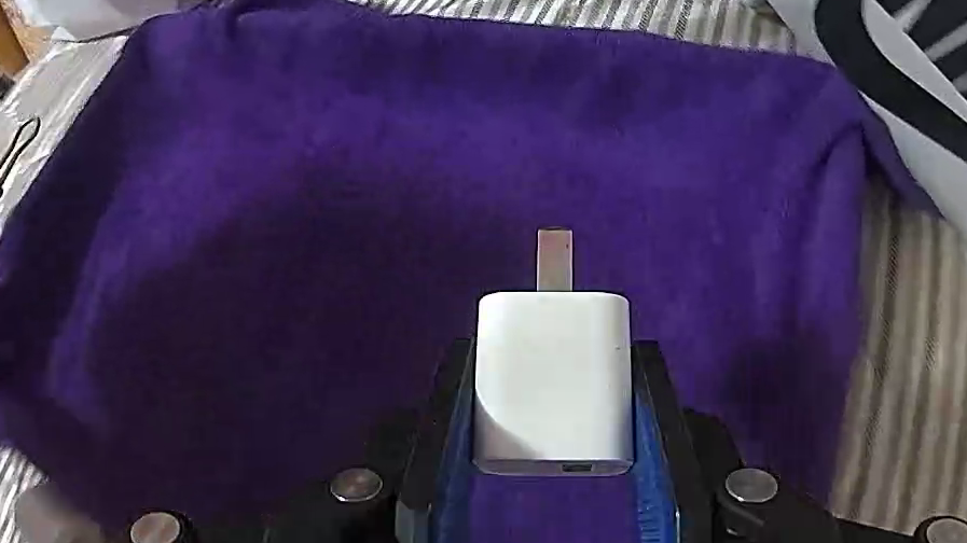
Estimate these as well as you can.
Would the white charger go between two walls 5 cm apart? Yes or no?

Yes.

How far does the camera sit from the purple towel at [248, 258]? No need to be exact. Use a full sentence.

The estimated depth of the purple towel at [248, 258] from the camera is 24 cm.

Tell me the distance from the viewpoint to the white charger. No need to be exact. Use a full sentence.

The camera's distance to the white charger comes out to 10 cm.

